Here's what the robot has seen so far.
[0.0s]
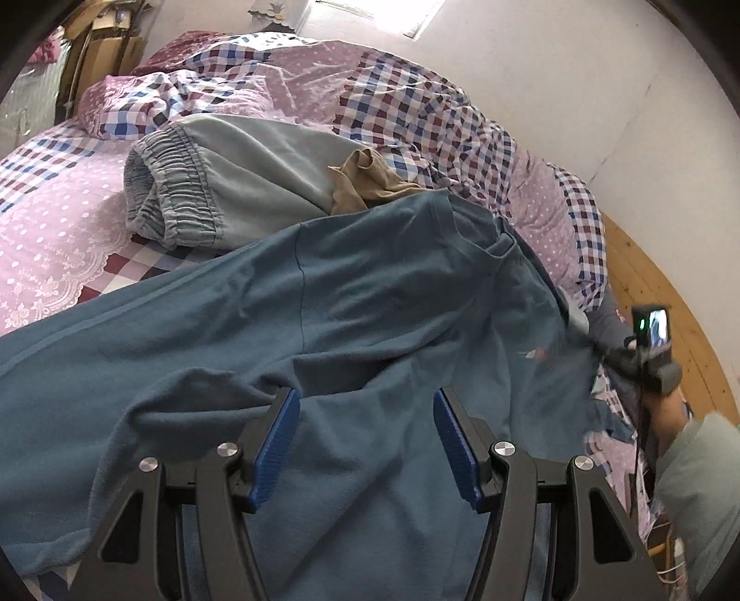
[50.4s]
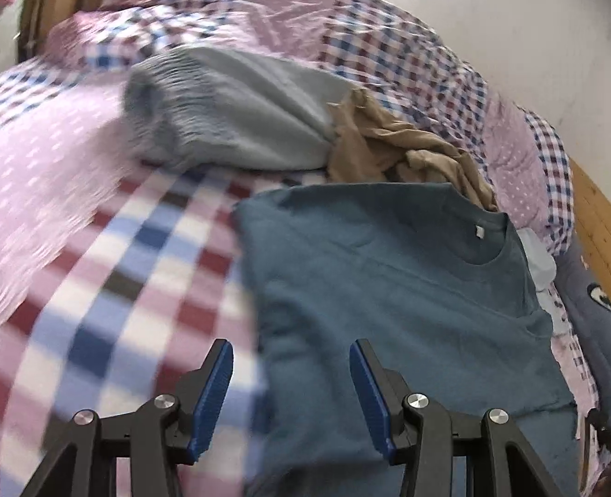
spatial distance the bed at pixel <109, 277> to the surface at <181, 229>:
7 centimetres.
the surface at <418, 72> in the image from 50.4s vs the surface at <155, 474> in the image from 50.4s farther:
The surface at <418, 72> in the image from 50.4s.
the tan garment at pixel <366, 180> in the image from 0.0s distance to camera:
32 centimetres.
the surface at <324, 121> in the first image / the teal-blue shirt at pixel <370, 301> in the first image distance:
47 centimetres.
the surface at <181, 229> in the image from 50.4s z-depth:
20 centimetres.
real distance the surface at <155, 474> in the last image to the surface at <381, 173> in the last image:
36 centimetres.
